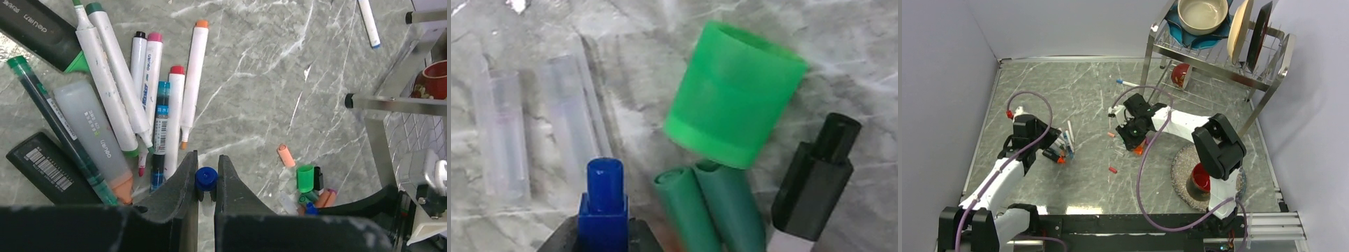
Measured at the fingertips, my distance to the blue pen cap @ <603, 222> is 25 mm.
